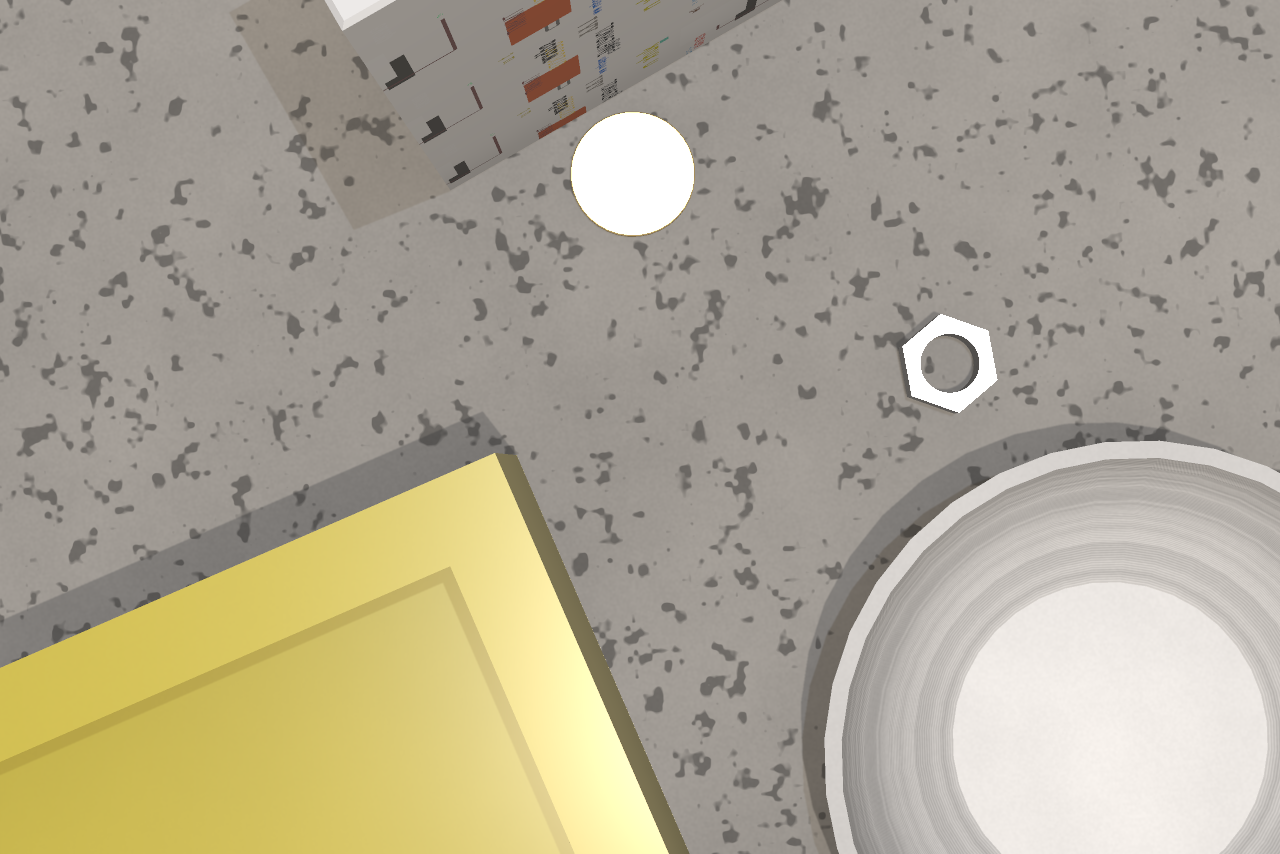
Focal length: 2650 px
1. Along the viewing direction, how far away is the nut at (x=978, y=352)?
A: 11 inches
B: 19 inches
B
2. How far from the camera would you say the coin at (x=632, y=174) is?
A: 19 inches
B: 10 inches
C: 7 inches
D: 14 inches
A
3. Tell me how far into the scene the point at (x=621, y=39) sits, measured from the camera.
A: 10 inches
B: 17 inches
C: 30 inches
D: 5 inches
B
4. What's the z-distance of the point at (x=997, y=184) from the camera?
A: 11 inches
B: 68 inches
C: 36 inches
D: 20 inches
D
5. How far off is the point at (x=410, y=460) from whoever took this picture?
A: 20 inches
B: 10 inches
A
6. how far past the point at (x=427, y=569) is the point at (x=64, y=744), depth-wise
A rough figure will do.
3 inches
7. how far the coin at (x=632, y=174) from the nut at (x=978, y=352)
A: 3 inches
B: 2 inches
A
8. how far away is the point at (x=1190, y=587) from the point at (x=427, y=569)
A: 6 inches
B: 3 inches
A
